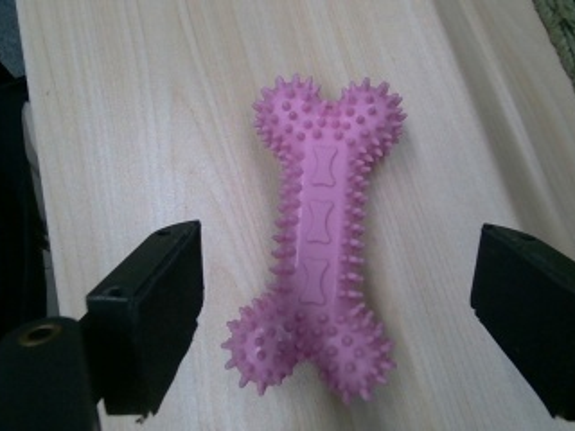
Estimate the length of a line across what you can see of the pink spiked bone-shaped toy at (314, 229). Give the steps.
True size ≈ 9.2 cm
Opposite edges: (308, 358), (322, 101)
Size in the image = √((322 − 308)² + (358 − 101)²) = 257 px
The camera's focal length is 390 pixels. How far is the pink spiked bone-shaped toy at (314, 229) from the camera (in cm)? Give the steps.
Distance = focal length × true size / size in the image = 390 × 9.2 / 257 = 14.0 cm
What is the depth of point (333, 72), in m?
0.179
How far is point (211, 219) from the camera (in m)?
0.168
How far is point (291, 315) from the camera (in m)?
0.131
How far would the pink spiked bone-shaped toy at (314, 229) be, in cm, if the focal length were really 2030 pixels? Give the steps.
Distance = focal length × true size / size in the image = 2030 × 9.2 / 257 = 72.7 cm
